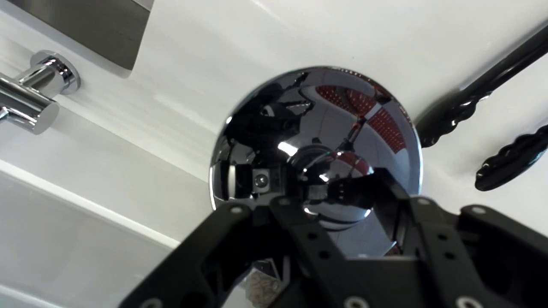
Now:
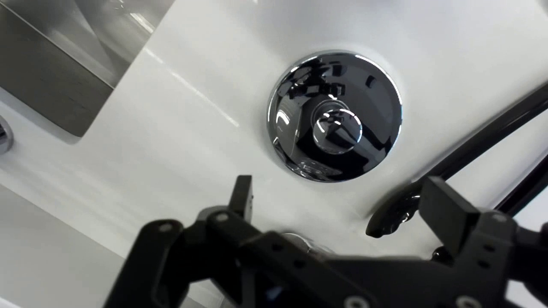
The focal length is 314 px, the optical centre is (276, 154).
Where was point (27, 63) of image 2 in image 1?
[74, 2]
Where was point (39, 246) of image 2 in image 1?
[120, 165]
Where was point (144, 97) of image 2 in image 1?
[175, 26]
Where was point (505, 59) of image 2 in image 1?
out of view
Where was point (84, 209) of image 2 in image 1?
[148, 134]
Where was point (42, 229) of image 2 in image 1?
[120, 152]
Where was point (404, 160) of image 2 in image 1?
[453, 66]
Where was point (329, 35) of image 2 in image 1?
out of view
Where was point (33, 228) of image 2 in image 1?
[113, 151]
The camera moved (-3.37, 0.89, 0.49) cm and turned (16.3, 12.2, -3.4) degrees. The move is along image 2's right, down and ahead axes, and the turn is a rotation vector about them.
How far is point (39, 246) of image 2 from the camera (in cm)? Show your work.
In image 1: (120, 165)
Lens distortion: small
With the camera's turn undone = (120, 165) rotated by (-16.3, -12.2, 3.4) degrees = (10, 253)
Shift in x = 10 − 39 = -29 px
Pixels from centre = 10 − 276 = -266 px
Depth = (focal length × move right − pixels from centre × move ahead) ÷ shift = (314 × (-3.37) − (-266) × 0.49) ÷ (-29) = (-1058.18 − (-130.34)) ÷ (-29) = -927.84 ÷ (-29) = 32.0 cm
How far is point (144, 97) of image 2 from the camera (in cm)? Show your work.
In image 1: (175, 26)
Lens distortion: small
With the camera's turn undone = (175, 26) rotated by (-16.3, -12.2, 3.4) degrees = (111, 107)
Shift in x = 111 − 144 = -33 px
Pixels from centre = 111 − 276 = -165 px
Depth = (focal length × move right − pixels from centre × move ahead) ÷ shift = (314 × (-3.37) − (-165) × 0.49) ÷ (-33) = (-1058.18 − (-80.85)) ÷ (-33) = -977.33 ÷ (-33) = 29.6 cm
